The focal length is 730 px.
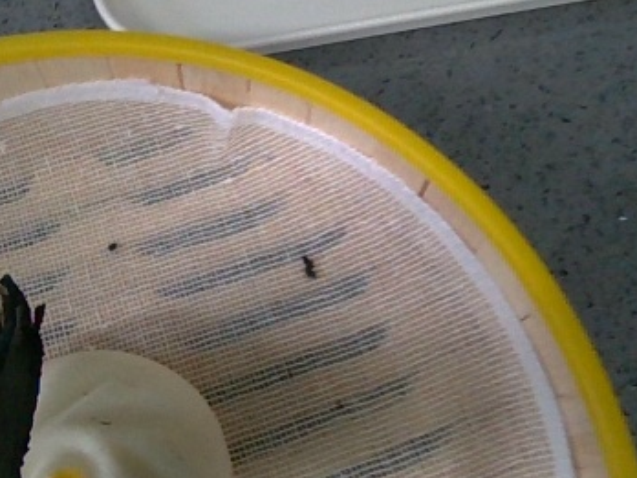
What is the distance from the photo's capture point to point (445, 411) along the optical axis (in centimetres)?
17.4

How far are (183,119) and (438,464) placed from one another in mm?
102

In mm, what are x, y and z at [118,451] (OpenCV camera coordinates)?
(-37, 39, 135)

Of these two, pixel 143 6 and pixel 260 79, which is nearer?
pixel 260 79

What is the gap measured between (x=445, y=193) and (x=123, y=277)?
3.23 inches

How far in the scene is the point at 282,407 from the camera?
0.572ft

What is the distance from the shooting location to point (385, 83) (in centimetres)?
23.9

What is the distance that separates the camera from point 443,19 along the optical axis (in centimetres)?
24.3

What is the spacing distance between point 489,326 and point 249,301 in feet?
0.190

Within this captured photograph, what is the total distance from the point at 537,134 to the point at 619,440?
0.386 feet

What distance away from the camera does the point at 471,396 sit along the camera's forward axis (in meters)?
0.171

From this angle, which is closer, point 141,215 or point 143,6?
point 141,215

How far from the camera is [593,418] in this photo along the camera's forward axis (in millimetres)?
145

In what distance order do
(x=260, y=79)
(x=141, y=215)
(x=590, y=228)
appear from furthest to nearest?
(x=590, y=228) → (x=141, y=215) → (x=260, y=79)

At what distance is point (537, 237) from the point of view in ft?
0.727

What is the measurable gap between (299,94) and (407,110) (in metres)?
0.077

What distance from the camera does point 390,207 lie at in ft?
0.577

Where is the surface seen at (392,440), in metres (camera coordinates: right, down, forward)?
(0.017, 0.046, 0.173)

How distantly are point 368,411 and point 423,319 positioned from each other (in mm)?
25

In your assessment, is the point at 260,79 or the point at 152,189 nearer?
the point at 260,79

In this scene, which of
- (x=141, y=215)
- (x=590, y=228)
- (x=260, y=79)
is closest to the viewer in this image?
(x=260, y=79)

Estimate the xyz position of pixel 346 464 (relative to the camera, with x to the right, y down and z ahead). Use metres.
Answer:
(0.006, 0.051, 0.170)

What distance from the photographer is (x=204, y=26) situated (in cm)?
24.1
